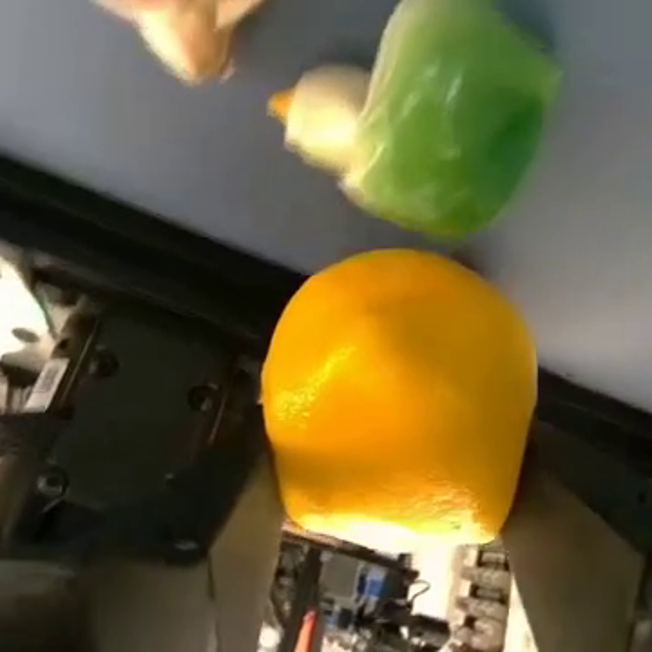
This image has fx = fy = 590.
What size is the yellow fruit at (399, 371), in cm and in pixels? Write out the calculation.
Actual span ≈ 4.6 cm
Edge pixels: (399, 250), (399, 549)
Span in the image = 549 - 250 = 299 px
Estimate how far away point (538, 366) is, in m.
0.161
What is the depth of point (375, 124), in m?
0.067
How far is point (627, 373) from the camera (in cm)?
15.0
